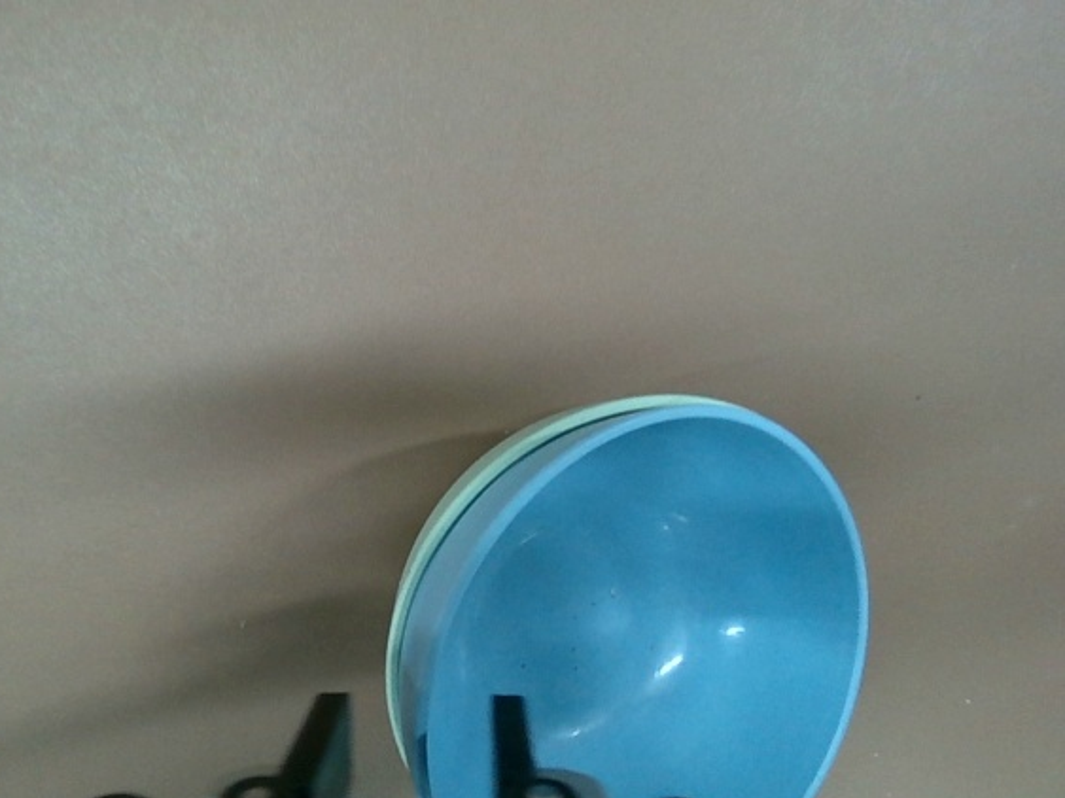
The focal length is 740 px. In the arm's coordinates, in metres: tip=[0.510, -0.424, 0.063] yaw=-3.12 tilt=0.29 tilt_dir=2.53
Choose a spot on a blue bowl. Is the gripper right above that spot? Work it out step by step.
Blue bowl: at (655, 577)
Going straight down, the gripper lands at: (419, 739)
Gap right in the picture ≈ 0.087 m
Gap up in the picture ≈ 0.005 m
Picture right, in the arm's axes = (cos(yaw), sin(yaw)) = (cos(-3.12), sin(-3.12)) = (-1.000, -0.022)
Picture up, in the arm's axes = (-sin(yaw), cos(yaw)) = (0.022, -1.000)
Move = gap right × picture right + gap up × picture up = 0.087 × (-1.000, -0.022) + 0.005 × (0.022, -1.000) = (-0.087, -0.007) m
Target = tip + move = (0.510, -0.424) + (-0.087, -0.007) = (0.423, -0.431) m
Distance to move = √((-0.087)² + (-0.007)²) = 0.087 m
Lined up (within 0.02 m)? 0.087 ≥ 0.02, so no
